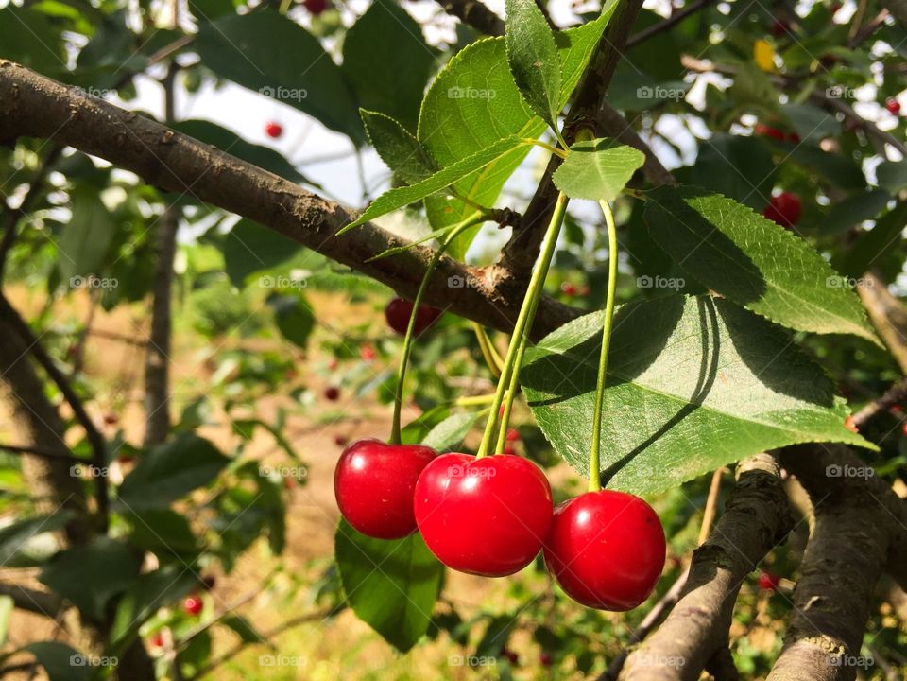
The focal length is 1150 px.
<question>Based on this photo, what's the distance between the red cherry @ column 483, row 512 and the cluster of cherry @ column 504, row 519, in metres?</question>
<answer>~0.003 metres.</answer>
<question>Check whether the distance from the camera to the spot at pixel column 491, row 496 exceeds 0.41 metres. (yes/no)</question>
<answer>No.</answer>
<question>How far into the scene is the green leaf @ column 680, row 392, counting from the camera, in metres?</question>
<answer>~0.178 metres.</answer>
<question>How much distance separates the camera from the red cherry @ column 483, row 512, in metres?</question>
<answer>~0.170 metres.</answer>
<question>What's the distance from my viewpoint to the cluster of cherry @ column 504, row 519, in metres?</question>
<answer>~0.169 metres.</answer>
<question>Where along the depth axis is the spot at pixel column 673, row 212, counting from the camera, in metres?</question>
<answer>~0.186 metres.</answer>
<question>Can you tell if the cherry stem @ column 603, row 357 is more than 0.1 metres away from the camera? (yes/no)</question>
<answer>Yes.</answer>
<question>How far is the spot at pixel column 658, row 353 from where the picture was taken, in metres?</question>
<answer>~0.185 metres.</answer>
